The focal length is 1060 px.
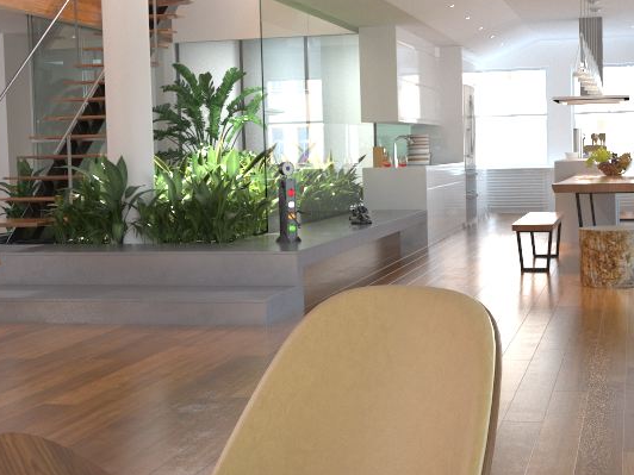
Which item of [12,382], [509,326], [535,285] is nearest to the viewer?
[12,382]

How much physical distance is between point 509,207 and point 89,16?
24.7 feet

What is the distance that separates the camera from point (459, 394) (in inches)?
69.9

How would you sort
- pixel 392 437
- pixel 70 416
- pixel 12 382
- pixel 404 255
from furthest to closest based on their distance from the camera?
pixel 404 255, pixel 12 382, pixel 70 416, pixel 392 437

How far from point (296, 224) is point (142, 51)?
1.69 metres

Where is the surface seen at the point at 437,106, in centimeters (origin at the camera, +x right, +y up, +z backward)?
(150, 162, -1297)

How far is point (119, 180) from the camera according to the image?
7.55m

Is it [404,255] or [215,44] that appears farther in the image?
[215,44]

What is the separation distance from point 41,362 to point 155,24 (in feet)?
16.6

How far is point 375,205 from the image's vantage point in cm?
1095

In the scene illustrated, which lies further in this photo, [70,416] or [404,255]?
[404,255]

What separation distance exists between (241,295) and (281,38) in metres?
2.96

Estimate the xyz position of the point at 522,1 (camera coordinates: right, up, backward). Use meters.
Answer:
(2.18, 2.50, -11.01)

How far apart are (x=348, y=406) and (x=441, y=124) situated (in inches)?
453

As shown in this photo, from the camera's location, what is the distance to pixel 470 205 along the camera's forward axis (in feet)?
44.2

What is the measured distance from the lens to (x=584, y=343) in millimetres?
5224

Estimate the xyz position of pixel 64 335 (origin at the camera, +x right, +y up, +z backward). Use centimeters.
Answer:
(-141, -55, -607)

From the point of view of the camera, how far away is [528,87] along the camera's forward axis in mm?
15495

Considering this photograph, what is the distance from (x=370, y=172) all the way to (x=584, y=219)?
2.25 m

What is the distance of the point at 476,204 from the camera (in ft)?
46.0

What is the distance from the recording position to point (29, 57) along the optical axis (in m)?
9.12

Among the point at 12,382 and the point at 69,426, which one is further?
the point at 12,382

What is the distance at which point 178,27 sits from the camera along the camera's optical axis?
1203cm
